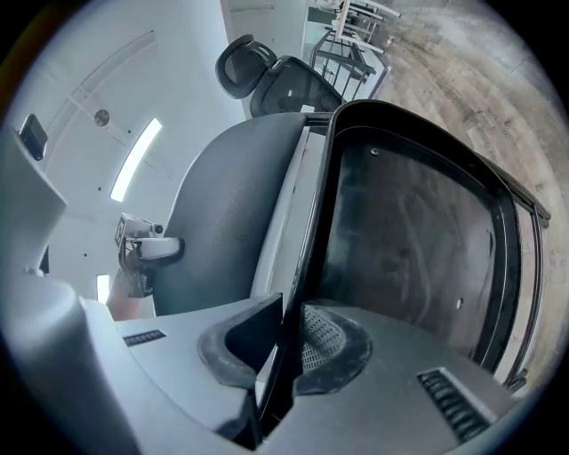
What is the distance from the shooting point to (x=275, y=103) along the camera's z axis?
14.00 inches

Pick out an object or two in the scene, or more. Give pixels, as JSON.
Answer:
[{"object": "seat", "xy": [408, 232]}]
